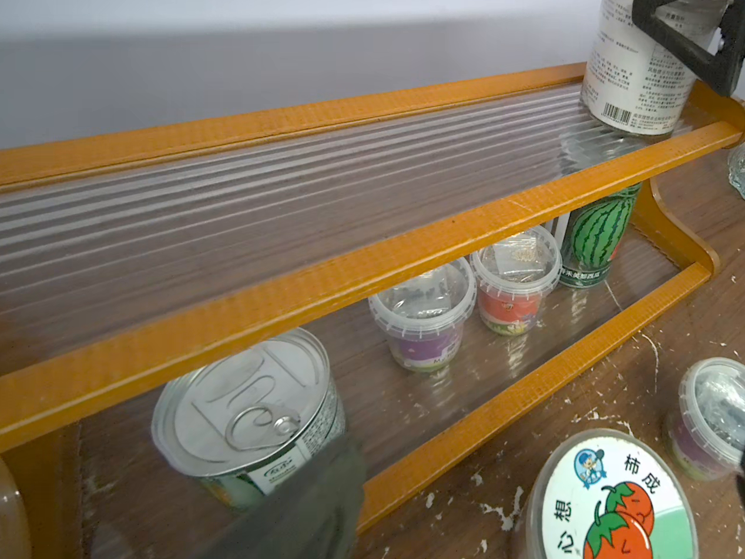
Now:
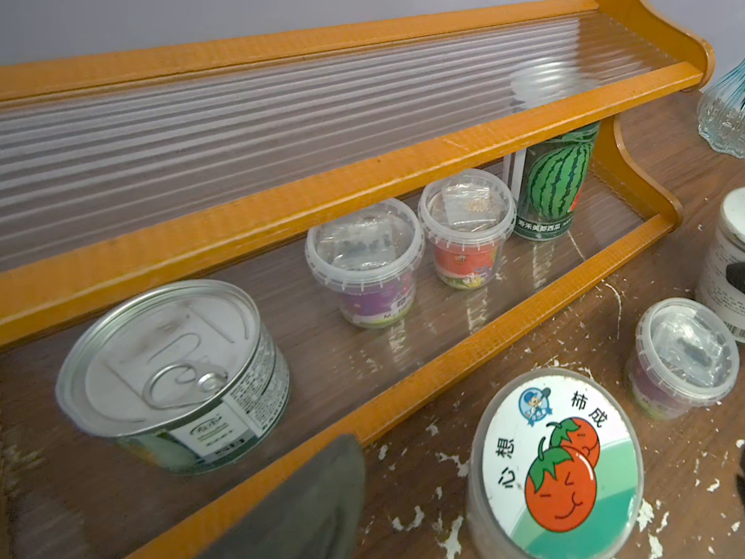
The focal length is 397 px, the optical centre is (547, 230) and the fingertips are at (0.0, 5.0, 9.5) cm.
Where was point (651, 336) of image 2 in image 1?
[695, 396]
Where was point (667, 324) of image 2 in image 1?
[710, 384]
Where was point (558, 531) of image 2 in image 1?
out of view
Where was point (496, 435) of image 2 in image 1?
[553, 497]
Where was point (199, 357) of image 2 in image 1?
[274, 400]
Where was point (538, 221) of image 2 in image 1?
[579, 269]
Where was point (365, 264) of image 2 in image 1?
[422, 311]
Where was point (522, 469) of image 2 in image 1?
[579, 534]
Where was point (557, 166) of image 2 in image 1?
[602, 218]
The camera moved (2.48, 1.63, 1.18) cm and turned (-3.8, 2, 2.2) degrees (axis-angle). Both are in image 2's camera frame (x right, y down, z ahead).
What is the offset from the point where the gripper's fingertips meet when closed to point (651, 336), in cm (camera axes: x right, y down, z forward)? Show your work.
Same point in image 1: (695, 396)
Lens distortion: small
Corrected for the turn = (695, 396) rotated by (3.8, -2, -2.2) degrees = (682, 359)
Disparity in x = 682 - 651 = 31 px
Pixels from centre = 682 - 547 = 135 px
Depth = (focal length × move right - pixels from centre × move ahead) / disparity = (397 × 2.48 - 135 × 1.18) / 31 = (984.56 - 159.3) / 31 = 825.26 / 31 = 26.6 cm
Right of the camera ≈ 7.0 cm
Down from the camera ≈ 6.6 cm
Offset = (right, down, depth) - fingertips = (7.0, 6.6, 26.6) - (0.0, 5.0, 9.5) = (7.0, 1.6, 17.1) cm
Would closing now pinch that exact spot? no
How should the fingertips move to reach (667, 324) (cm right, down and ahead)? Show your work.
Same point in image 1: (710, 384)
Lens distortion: small
Corrected for the turn = (710, 384) rotated by (3.8, -2, -2.2) degrees = (696, 347)
Disparity in x = 696 - 667 = 29 px
Pixels from centre = 696 - 547 = 149 px
Depth = (focal length × move right - pixels from centre × move ahead) / disparity = (397 × 2.48 - 149 × 1.18) / 29 = (984.56 - 175.82) / 29 = 808.74 / 29 = 27.9 cm
Right of the camera ≈ 8.4 cm
Down from the camera ≈ 6.2 cm
Offset = (right, down, depth) - fingertips = (8.4, 6.2, 27.9) - (0.0, 5.0, 9.5) = (8.4, 1.2, 18.4) cm
Would closing now pinch that exact spot? no
